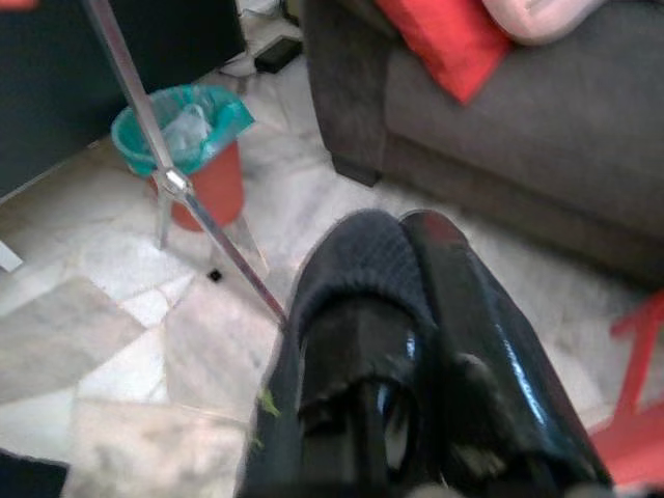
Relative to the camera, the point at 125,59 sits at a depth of 19.9 inches.
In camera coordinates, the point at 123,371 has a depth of 31.6 inches.
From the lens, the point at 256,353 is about 32.3 inches away.
